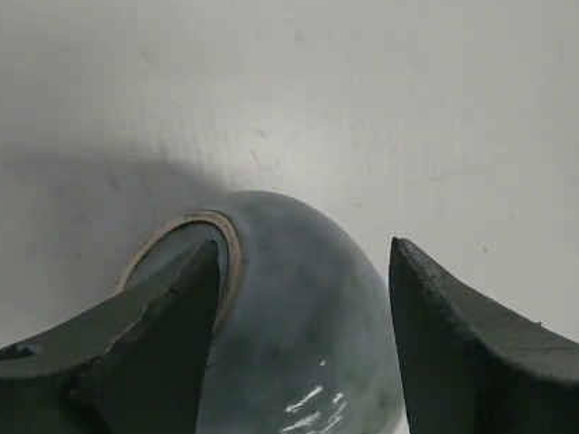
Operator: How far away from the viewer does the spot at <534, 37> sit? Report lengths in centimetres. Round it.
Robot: 31 cm
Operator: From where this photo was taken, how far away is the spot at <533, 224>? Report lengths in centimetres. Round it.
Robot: 33 cm
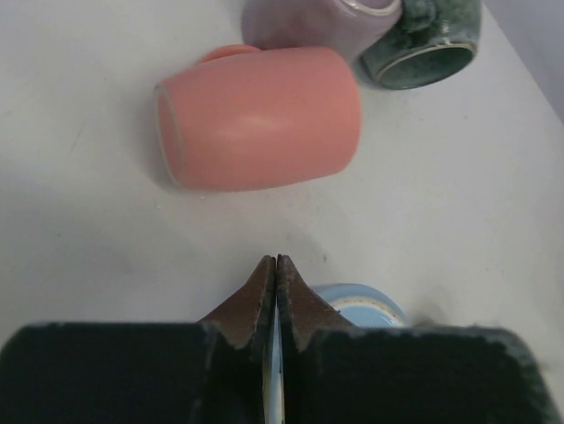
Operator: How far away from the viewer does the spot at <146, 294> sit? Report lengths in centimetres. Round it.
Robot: 21 cm
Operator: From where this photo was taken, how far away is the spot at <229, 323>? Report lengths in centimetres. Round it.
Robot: 8 cm
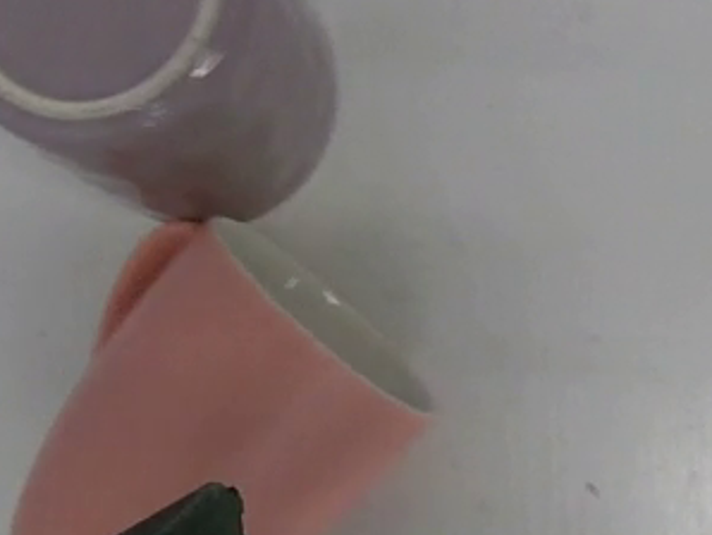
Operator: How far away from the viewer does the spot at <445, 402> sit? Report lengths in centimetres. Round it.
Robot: 30 cm
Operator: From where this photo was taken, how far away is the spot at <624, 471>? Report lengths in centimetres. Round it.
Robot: 28 cm
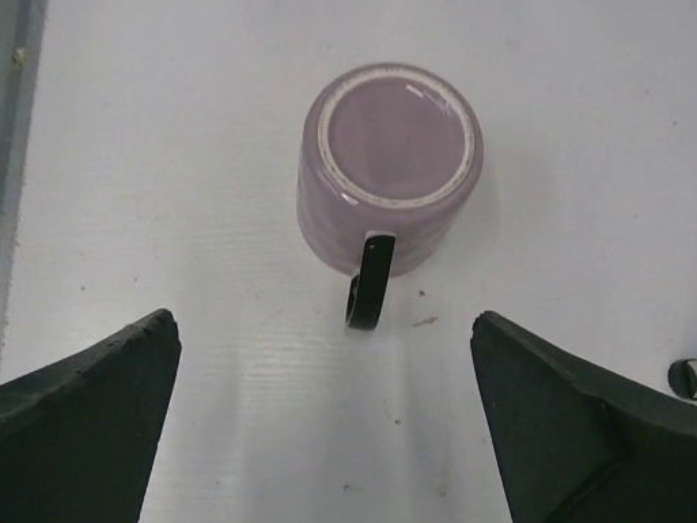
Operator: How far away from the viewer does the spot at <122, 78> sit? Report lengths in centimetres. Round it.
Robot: 33 cm
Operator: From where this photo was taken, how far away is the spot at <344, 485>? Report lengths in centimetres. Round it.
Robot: 27 cm
